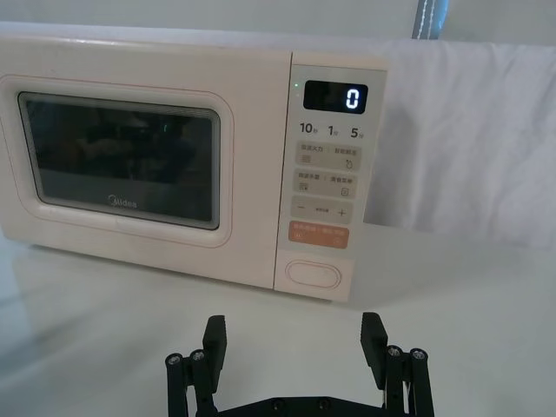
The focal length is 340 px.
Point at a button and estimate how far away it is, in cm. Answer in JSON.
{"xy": [306, 273], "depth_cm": 35.8}
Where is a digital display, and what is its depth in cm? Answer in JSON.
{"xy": [340, 97], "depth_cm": 28.8}
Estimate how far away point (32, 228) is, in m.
0.411
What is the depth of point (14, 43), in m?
0.322
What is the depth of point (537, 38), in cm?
57.1
